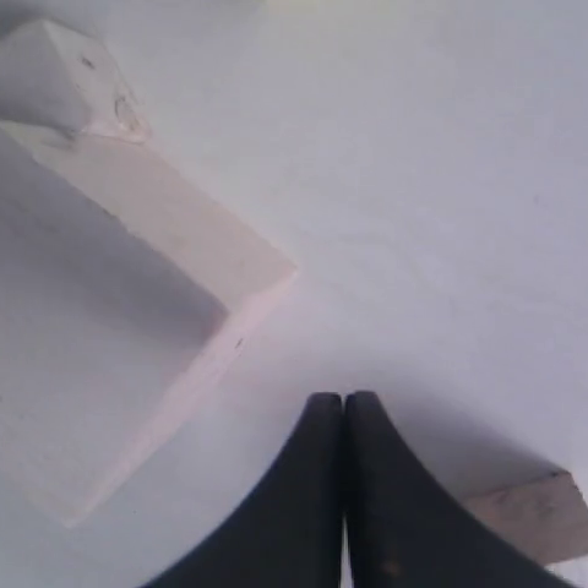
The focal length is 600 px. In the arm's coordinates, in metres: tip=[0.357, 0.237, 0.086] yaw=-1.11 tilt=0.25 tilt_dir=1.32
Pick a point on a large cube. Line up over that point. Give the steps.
Large cube: at (108, 290)
Going straight down, the gripper lands at: (389, 309)
Offset right in the picture ≈ -0.064 m
Offset up in the picture ≈ 0.020 m
Picture right, in the arm's axes = (cos(yaw), sin(yaw)) = (cos(-1.11), sin(-1.11)) = (0.445, -0.896)
Picture up, in the arm's axes = (-sin(yaw), cos(yaw)) = (0.896, 0.445)
Move = offset right × picture right + offset up × picture up = -0.064 × (0.445, -0.896) + 0.020 × (0.896, 0.445) = (-0.011, 0.066) m
Target = tip + move = (0.357, 0.237) + (-0.011, 0.066) = (0.346, 0.303) m
Length of the move = √((-0.011)² + 0.066²) = 0.067 m
Lined up already (within 0.02 m)? 0.067 ≥ 0.02, so no
